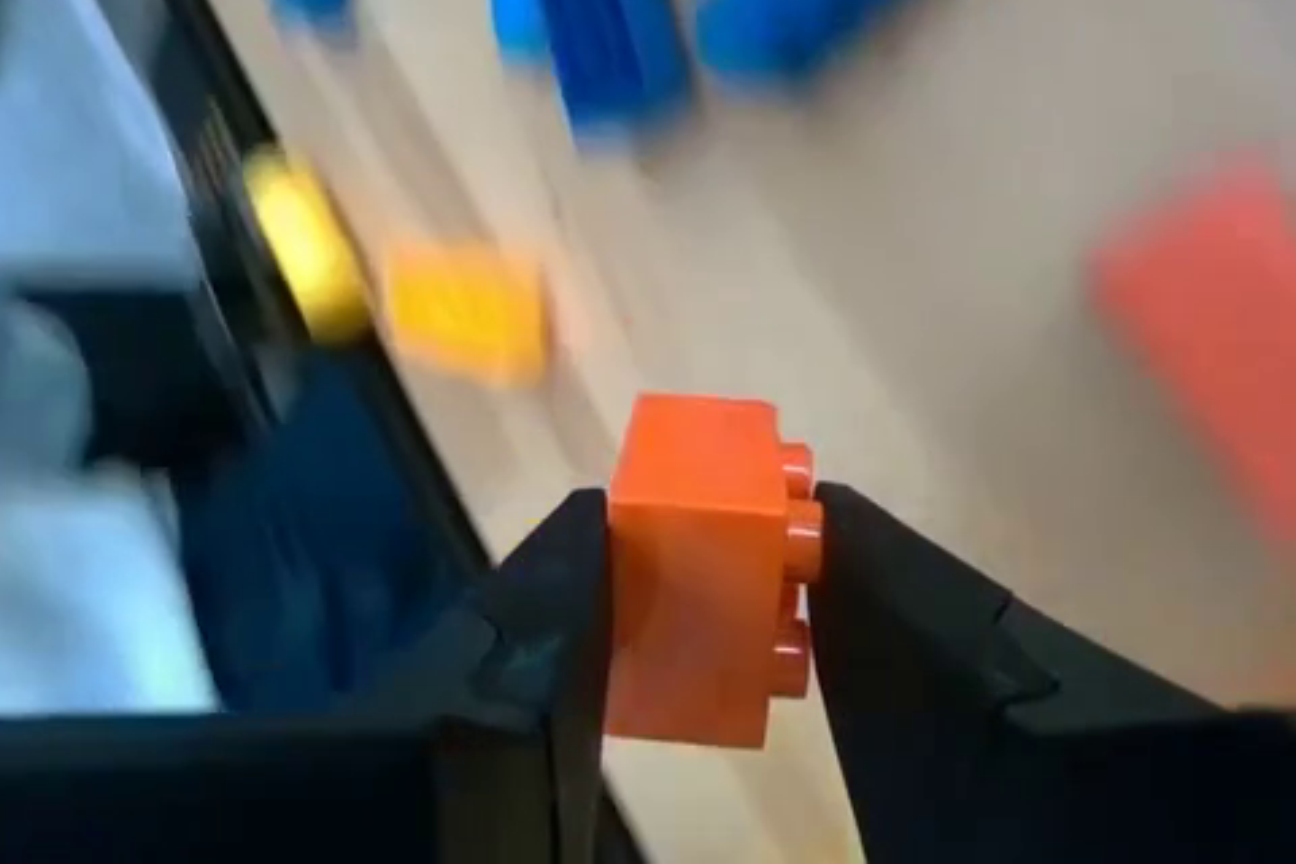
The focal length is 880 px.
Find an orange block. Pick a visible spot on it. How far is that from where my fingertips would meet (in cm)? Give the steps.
Where the fingertips would meet: pixel (721, 530), depth ~ 10.9 cm
Orange block: pixel (714, 511), depth ~ 8.9 cm
Forward = object depth - fingertip depth = 8.9 - 10.9 = -2.0 cm
Right of the fingertips ~ -0.3 cm
Down from the fingertips ~ -0.5 cm
Straight-line distance = sqrt(forward**2 + right**2 + down**2) = sqrt((-2.0)**2 + (-0.3)**2 + (-0.5)**2) = 2.1 cm
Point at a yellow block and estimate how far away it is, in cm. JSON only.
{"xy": [465, 314], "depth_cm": 30.6}
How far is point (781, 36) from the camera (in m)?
0.20
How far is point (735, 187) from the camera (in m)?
0.25
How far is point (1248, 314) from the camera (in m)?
0.15
